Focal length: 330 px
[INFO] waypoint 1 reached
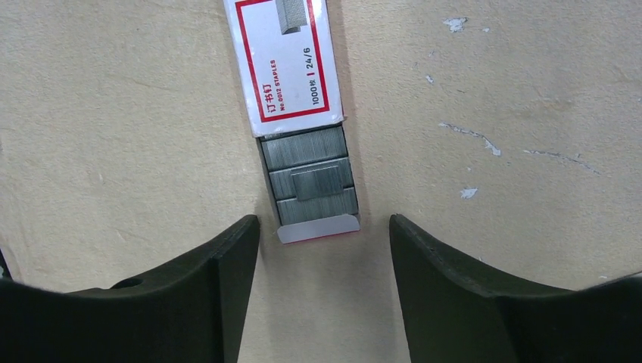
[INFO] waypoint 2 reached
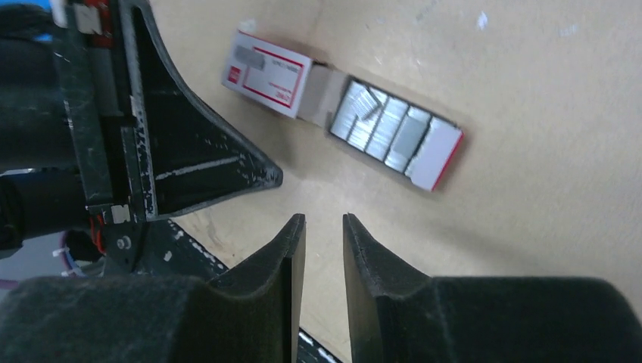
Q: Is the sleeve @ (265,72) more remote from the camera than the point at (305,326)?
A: nope
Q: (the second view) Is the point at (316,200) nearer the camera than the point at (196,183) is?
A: nope
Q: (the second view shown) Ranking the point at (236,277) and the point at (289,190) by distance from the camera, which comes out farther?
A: point at (289,190)
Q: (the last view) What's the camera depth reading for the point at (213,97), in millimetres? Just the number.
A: 255
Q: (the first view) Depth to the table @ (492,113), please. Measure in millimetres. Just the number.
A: 139
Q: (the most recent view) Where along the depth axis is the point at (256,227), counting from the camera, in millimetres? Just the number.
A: 255
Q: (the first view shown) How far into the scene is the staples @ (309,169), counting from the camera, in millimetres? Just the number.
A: 143
